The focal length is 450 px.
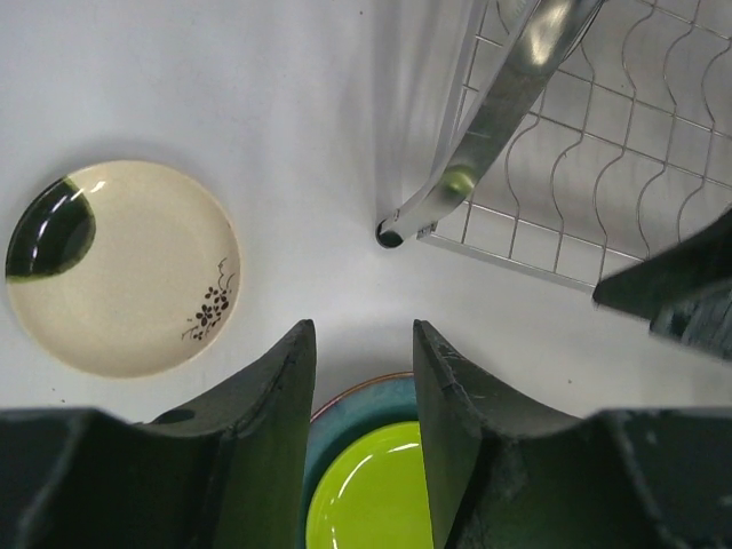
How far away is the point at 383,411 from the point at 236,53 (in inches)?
11.75

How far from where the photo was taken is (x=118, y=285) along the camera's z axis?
1.037ft

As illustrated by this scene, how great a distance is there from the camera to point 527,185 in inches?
15.08

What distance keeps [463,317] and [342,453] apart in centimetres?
14.2

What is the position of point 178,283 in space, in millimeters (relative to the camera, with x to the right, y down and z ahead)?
(-139, 5, 324)

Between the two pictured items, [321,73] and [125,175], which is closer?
[125,175]

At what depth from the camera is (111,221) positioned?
0.317 metres

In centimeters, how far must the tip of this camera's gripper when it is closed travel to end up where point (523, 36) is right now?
11.6

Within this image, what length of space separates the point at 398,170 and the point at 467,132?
178mm

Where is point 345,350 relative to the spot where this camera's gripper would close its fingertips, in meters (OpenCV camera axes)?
(-0.016, 0.040, 0.197)

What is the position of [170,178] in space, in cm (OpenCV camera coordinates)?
(-14.2, -6.9, 31.7)

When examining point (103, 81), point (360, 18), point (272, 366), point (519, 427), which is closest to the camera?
point (519, 427)

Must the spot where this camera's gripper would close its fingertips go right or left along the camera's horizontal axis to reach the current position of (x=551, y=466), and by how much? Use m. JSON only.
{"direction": "right", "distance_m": 0.020}

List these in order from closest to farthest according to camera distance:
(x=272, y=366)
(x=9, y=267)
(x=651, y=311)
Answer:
(x=272, y=366), (x=651, y=311), (x=9, y=267)

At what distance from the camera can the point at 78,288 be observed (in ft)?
1.020

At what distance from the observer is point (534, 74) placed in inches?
6.42

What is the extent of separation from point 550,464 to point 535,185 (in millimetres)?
376

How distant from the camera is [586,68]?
1.315ft

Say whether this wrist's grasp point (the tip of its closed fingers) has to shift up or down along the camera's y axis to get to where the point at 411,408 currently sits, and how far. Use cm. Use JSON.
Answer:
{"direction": "down", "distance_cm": 8.1}

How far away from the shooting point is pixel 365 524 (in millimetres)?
328

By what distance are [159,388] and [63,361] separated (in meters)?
0.063

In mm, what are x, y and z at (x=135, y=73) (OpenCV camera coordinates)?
(-176, -152, 332)

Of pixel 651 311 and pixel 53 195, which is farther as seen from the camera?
pixel 53 195

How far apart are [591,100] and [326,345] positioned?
32.2 centimetres

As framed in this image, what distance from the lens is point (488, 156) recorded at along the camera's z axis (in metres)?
0.200

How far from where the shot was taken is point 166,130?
1.093 feet

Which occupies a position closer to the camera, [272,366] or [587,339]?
[272,366]
